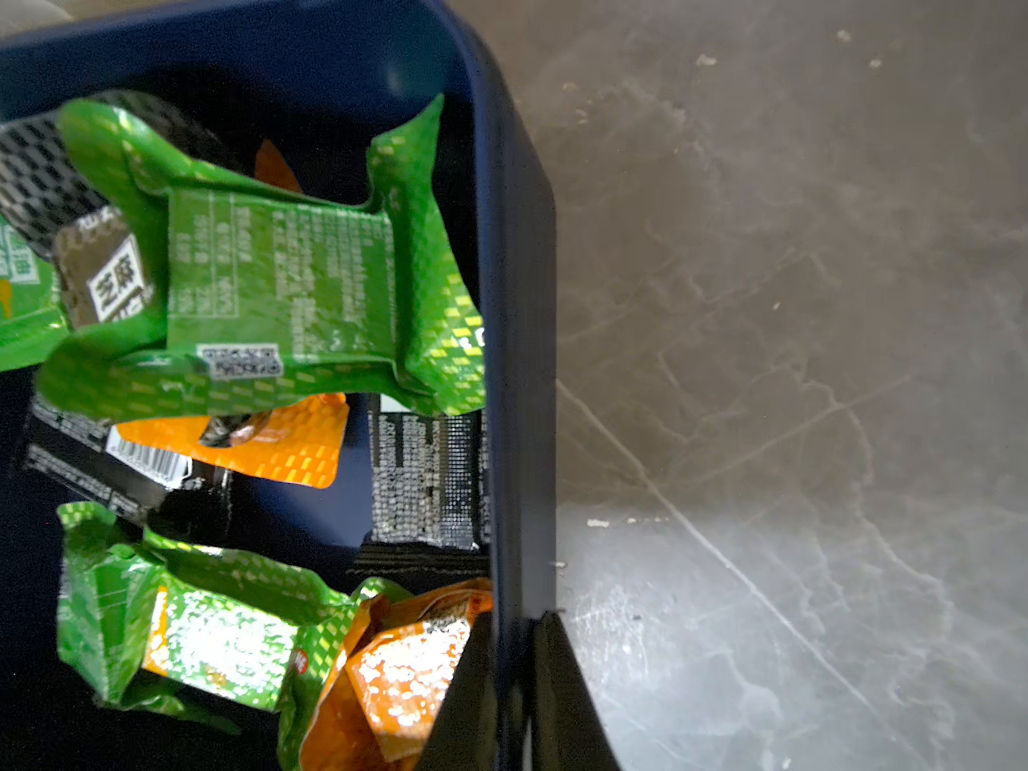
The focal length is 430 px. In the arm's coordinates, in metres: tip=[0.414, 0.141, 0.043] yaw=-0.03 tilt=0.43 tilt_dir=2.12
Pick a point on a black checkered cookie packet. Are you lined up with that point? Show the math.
Black checkered cookie packet: pixel (14, 159)
Going straight down, the gripper lands at: (534, 552)
Gap right in the image ≈ -0.114 m
Gap up in the image ≈ 0.097 m
Image right, in the arm's axes = (cos(yaw), sin(yaw)) = (cos(-0.03), sin(-0.03)) = (1.000, -0.030)
Image up, in the arm's axes = (-sin(yaw), cos(yaw)) = (0.030, 1.000)
Move = gap right × image right + gap up × image up = -0.114 × (1.000, -0.030) + 0.097 × (0.030, 1.000) = (-0.111, 0.100) m
Goal = tip + move = (0.414, 0.141) + (-0.111, 0.100) = (0.303, 0.241) m
Distance to move = √((-0.111)² + 0.100²) = 0.149 m
Lined up (within 0.02 m)? 0.149 ≥ 0.02, so no
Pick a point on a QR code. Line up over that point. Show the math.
QR code: pixel (245, 360)
Going straight down, the gripper lands at: (534, 552)
Gap right in the image ≈ -0.056 m
Gap up in the image ≈ 0.055 m
Image right, in the arm's axes = (cos(yaw), sin(yaw)) = (cos(-0.03), sin(-0.03)) = (1.000, -0.030)
Image up, in the arm's axes = (-sin(yaw), cos(yaw)) = (0.030, 1.000)
Move = gap right × image right + gap up × image up = -0.056 × (1.000, -0.030) + 0.055 × (0.030, 1.000) = (-0.054, 0.057) m
Goal = tip + move = (0.414, 0.141) + (-0.054, 0.057) = (0.360, 0.198) m
Distance to move = √((-0.054)² + 0.057²) = 0.079 m
Already lined up (within 0.02 m)? 0.079 ≥ 0.02, so no
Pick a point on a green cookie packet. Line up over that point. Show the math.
Green cookie packet: pixel (177, 614)
Going straight down, the gripper lands at: (534, 552)
Gap right in the image ≈ -0.104 m
Gap up in the image ≈ -0.018 m
Image right, in the arm's axes = (cos(yaw), sin(yaw)) = (cos(-0.03), sin(-0.03)) = (1.000, -0.030)
Image up, in the arm's axes = (-sin(yaw), cos(yaw)) = (0.030, 1.000)
Move = gap right × image right + gap up × image up = -0.104 × (1.000, -0.030) + (-0.018) × (0.030, 1.000) = (-0.105, -0.015) m
Goal = tip + move = (0.414, 0.141) + (-0.105, -0.015) = (0.309, 0.126) m
Distance to move = √((-0.105)² + (-0.015)²) = 0.106 m
Already lined up (within 0.02 m)? 0.106 ≥ 0.02, so no
